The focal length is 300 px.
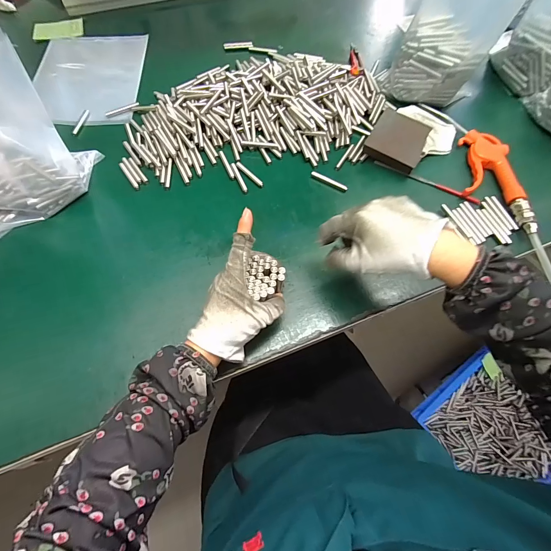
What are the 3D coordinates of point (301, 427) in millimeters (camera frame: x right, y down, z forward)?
(40, 234, 498)

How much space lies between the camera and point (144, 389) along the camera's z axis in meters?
0.27

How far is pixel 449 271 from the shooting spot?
25.4cm

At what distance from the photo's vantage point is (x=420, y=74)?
47.8 centimetres

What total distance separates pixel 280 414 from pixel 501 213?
442 mm

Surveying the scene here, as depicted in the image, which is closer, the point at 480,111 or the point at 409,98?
the point at 409,98

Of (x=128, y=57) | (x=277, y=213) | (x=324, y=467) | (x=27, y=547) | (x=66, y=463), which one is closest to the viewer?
(x=27, y=547)

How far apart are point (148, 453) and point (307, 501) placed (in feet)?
0.45

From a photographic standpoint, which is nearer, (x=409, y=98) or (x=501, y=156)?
(x=501, y=156)

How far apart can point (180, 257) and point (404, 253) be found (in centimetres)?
27.1

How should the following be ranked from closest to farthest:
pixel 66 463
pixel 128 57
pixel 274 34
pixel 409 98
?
pixel 66 463 < pixel 409 98 < pixel 128 57 < pixel 274 34

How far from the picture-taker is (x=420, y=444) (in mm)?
433

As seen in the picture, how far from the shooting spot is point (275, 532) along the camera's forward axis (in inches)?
9.62

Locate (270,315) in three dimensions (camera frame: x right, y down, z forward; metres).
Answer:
(-0.005, 0.039, 0.317)

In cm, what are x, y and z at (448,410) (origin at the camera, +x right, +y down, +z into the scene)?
(49.0, 37.6, 89.9)

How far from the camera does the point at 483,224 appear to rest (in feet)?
1.37

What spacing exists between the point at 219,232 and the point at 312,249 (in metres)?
0.13

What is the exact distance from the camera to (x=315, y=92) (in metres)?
0.50

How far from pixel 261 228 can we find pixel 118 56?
514mm

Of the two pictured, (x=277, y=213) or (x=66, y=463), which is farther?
(x=277, y=213)

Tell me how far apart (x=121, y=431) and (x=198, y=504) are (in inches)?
12.82

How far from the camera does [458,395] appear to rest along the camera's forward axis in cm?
90.7

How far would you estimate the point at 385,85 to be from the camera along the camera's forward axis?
53.7 cm
